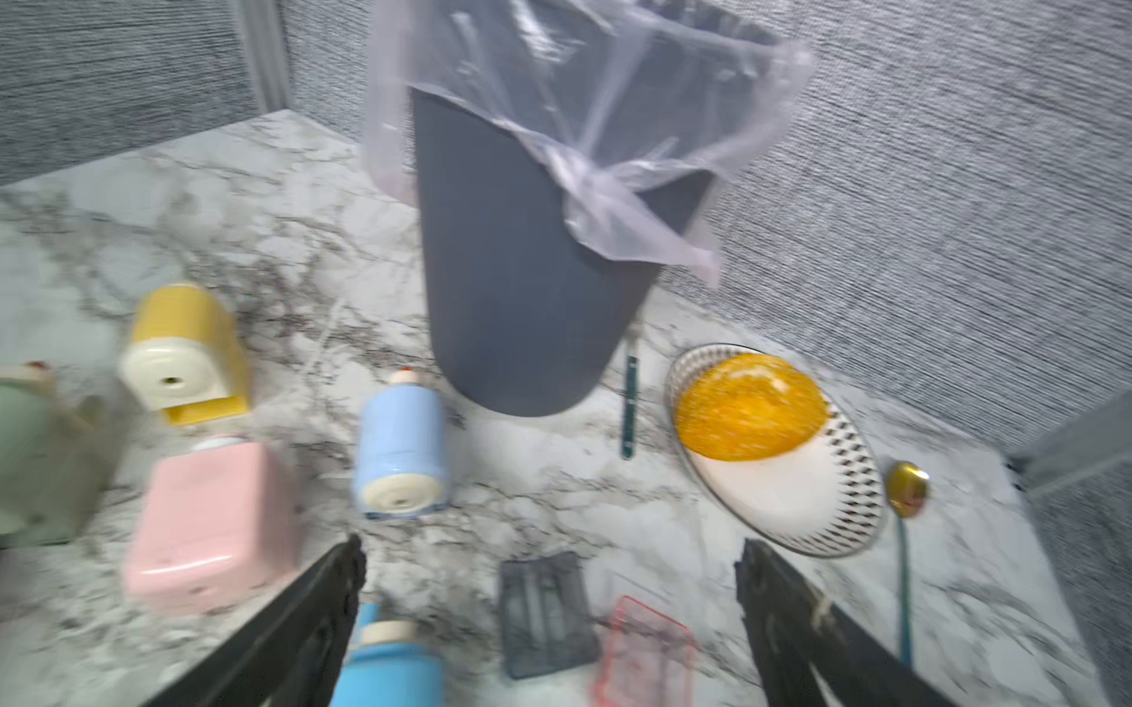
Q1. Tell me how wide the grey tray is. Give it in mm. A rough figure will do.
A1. 65

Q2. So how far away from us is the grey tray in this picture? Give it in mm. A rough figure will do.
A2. 274

